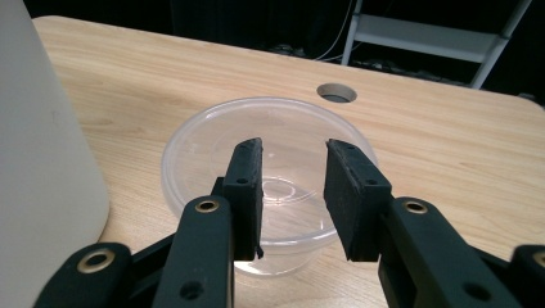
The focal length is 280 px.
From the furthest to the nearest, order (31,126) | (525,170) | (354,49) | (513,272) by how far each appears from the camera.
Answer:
(354,49), (525,170), (31,126), (513,272)

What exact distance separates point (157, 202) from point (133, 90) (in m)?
0.181

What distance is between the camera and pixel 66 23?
48.1cm

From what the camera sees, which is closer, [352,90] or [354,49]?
[352,90]

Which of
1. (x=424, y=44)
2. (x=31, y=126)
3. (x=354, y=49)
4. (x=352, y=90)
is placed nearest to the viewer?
(x=31, y=126)

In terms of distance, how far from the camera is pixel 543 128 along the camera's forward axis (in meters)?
0.313

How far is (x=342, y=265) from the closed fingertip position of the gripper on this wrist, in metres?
0.102

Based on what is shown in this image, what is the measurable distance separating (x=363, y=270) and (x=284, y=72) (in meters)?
0.281

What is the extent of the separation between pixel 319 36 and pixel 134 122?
1804mm

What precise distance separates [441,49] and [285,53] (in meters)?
0.957

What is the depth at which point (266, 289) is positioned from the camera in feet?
0.548

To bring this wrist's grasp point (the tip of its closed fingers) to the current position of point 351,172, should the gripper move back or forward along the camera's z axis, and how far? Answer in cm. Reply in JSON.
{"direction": "back", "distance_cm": 2.8}

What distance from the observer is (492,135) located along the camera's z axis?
0.979 ft

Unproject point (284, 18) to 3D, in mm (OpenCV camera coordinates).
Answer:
(88, -934, 1918)

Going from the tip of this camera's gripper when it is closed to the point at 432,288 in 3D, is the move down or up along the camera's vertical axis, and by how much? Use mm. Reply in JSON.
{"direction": "down", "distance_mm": 18}

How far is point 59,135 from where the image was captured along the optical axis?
0.139 m

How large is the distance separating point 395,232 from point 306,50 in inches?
80.57

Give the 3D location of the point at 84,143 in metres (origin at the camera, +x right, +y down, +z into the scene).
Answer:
(-0.111, -0.006, 0.163)

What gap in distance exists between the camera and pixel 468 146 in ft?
0.921

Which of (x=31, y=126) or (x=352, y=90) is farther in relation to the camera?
(x=352, y=90)

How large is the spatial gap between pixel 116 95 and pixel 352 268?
0.305 meters

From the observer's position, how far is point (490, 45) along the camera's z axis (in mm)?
1435

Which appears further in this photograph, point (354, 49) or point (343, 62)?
point (354, 49)

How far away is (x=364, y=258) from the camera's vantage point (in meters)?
0.081

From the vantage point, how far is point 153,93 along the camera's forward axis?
0.327 m

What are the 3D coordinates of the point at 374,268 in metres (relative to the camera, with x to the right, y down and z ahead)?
(0.066, 0.074, 0.180)

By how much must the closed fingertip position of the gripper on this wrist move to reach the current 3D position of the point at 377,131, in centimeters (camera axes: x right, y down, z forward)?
(10.1, -3.0, 17.9)
